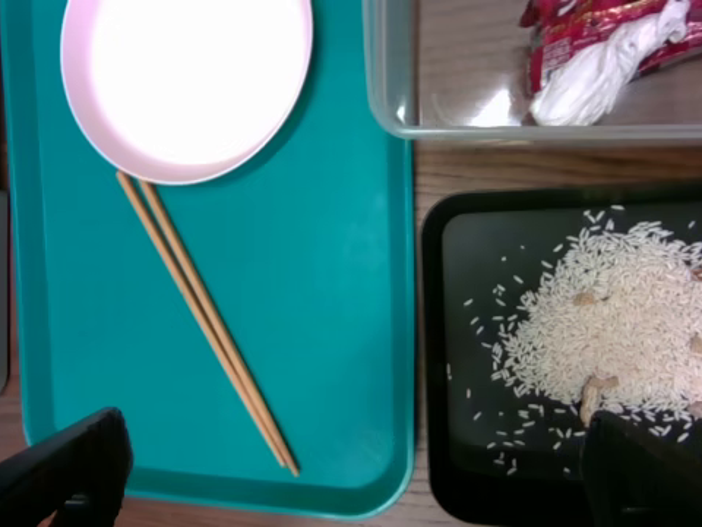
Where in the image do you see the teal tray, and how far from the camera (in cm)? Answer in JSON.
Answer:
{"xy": [344, 293], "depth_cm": 31.9}

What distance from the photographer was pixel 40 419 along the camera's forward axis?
37.4cm

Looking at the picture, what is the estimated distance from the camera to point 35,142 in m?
0.37

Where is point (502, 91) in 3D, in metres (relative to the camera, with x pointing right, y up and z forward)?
(0.093, 0.106, 0.291)

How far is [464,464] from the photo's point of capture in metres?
0.31

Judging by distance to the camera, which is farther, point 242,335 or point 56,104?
point 56,104

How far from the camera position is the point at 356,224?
31.5cm

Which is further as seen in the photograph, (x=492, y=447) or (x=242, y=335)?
(x=242, y=335)

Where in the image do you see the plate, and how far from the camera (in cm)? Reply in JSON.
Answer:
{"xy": [183, 81], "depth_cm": 33.2}

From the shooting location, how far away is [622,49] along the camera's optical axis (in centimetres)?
24.4

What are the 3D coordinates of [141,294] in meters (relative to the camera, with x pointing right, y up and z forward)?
(-0.157, -0.024, 0.355)

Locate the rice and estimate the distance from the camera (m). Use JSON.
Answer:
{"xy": [651, 316], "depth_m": 0.274}

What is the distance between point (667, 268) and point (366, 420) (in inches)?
8.16

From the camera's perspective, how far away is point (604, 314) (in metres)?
0.28

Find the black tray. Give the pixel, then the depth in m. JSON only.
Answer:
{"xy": [454, 365], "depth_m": 0.305}

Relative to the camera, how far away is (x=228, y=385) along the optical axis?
1.123ft

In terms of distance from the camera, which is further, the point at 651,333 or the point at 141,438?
the point at 141,438

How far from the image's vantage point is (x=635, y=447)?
78 mm

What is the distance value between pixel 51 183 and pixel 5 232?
0.06m

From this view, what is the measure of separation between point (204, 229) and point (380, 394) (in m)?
0.17

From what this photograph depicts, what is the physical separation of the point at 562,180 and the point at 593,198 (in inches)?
0.82
